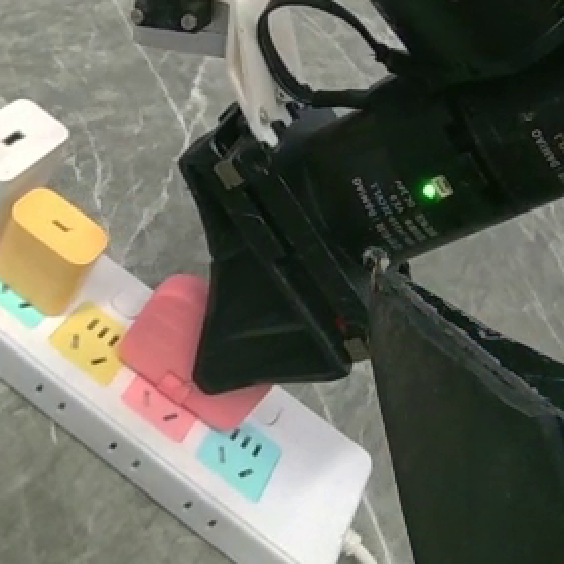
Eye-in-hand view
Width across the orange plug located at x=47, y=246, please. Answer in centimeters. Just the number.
4.0
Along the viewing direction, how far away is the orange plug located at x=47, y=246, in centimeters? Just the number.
34.0
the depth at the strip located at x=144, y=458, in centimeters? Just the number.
34.5
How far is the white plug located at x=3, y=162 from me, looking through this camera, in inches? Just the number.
13.5
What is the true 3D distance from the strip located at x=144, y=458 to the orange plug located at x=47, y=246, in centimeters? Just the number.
10.2
